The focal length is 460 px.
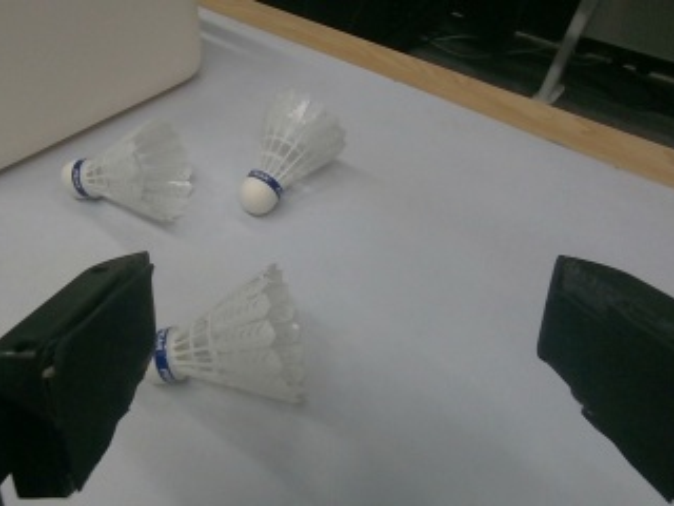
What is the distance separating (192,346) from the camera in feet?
0.667

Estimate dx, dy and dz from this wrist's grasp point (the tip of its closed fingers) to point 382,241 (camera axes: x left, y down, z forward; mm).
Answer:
(-29, -14, 188)

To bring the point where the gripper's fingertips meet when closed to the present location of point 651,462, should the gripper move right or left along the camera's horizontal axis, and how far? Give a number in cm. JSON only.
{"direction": "right", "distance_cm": 4.5}

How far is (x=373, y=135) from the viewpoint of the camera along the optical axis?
37.6 centimetres

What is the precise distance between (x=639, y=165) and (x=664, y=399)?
41.3 centimetres

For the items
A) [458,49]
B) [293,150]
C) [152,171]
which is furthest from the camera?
[458,49]

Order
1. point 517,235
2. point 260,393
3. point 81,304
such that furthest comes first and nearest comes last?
point 517,235, point 260,393, point 81,304

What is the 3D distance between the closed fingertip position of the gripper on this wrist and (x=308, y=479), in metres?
0.131

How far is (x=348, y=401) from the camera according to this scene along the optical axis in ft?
0.748

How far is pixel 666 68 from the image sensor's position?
1.784 metres

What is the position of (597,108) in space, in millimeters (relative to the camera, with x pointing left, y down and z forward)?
(-907, -506, 1673)

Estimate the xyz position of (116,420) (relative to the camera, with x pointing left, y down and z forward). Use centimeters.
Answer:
(3.7, 2.8, 7.4)

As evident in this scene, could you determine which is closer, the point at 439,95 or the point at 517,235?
the point at 517,235

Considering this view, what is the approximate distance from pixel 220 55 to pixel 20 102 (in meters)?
0.207

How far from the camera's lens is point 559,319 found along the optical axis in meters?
0.087

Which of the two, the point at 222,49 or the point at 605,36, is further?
the point at 605,36

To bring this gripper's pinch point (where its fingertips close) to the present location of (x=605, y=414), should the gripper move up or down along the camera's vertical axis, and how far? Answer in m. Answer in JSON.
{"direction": "down", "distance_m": 0.020}

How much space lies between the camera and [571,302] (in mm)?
84

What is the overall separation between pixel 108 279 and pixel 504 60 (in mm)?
2053

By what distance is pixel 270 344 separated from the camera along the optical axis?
0.609ft

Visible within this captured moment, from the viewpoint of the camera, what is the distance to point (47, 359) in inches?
2.29

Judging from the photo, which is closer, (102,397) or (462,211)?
(102,397)

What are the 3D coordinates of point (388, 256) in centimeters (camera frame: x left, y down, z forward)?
(-3.2, 0.2, 29.3)

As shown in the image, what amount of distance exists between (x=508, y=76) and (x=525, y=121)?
1.503m

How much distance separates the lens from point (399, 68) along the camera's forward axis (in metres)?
0.496

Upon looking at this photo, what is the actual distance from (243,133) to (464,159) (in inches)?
6.91

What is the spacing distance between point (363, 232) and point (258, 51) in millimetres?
261
